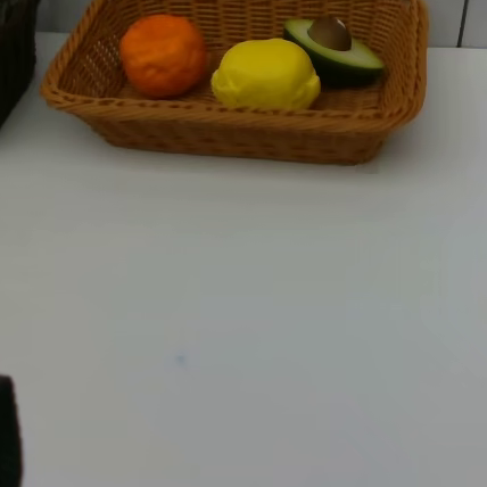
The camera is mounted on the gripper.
In this image, the tan basket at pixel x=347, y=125 sits on the gripper's right.
The left/right gap between the gripper fingers and the lemon measures 0.5 centimeters to the left.
The approach-axis offset between the TCP and the tan basket is 38.1 centimeters.
